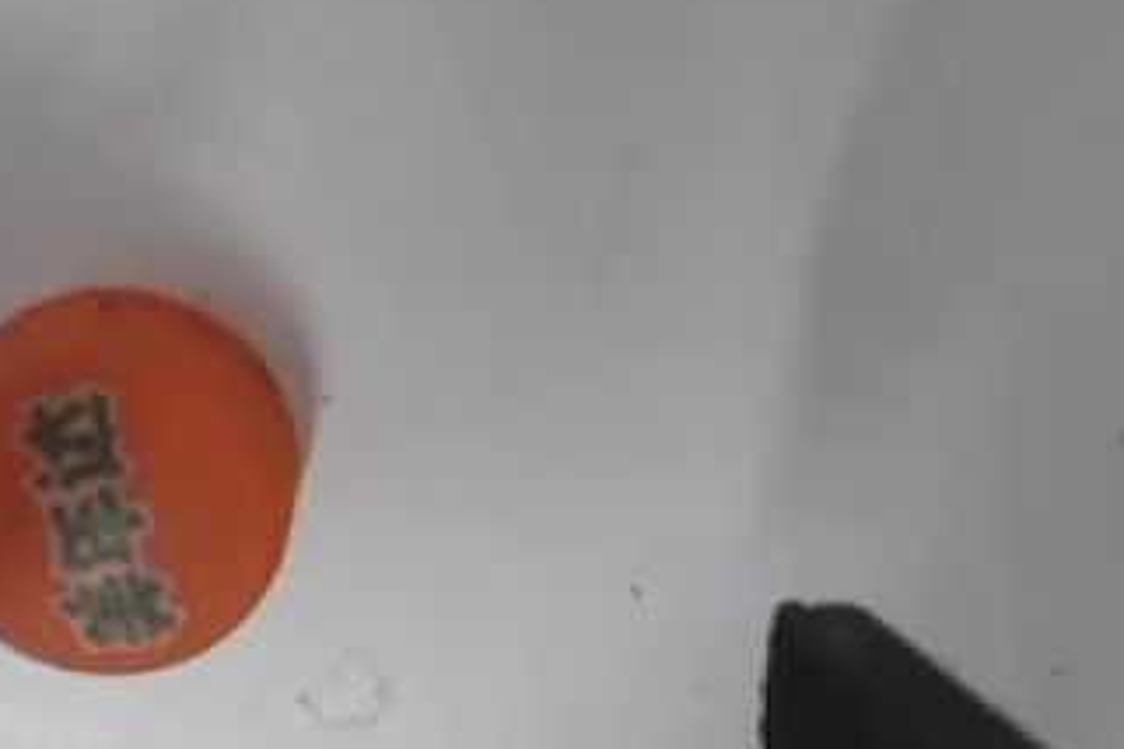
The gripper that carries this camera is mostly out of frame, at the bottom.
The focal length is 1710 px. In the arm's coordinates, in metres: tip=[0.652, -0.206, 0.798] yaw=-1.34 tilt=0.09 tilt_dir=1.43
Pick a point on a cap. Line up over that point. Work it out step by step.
Cap: at (117, 477)
Going straight down, the gripper lands at: (332, 580)
Error right in the picture ≈ -0.016 m
Error up in the picture ≈ 0.015 m
Picture right, in the arm's axes = (cos(yaw), sin(yaw)) = (cos(-1.34), sin(-1.34)) = (0.229, -0.973)
Picture up, in the arm's axes = (-sin(yaw), cos(yaw)) = (0.973, 0.229)
Move = error right × picture right + error up × picture up = -0.016 × (0.229, -0.973) + 0.015 × (0.973, 0.229) = (0.011, 0.019) m
New position = tip + move = (0.652, -0.206) + (0.011, 0.019) = (0.663, -0.187) m
Distance to move = √(0.011² + 0.019²) = 0.022 m
Lined up already (within 0.02 m)? 0.022 ≥ 0.02, so no
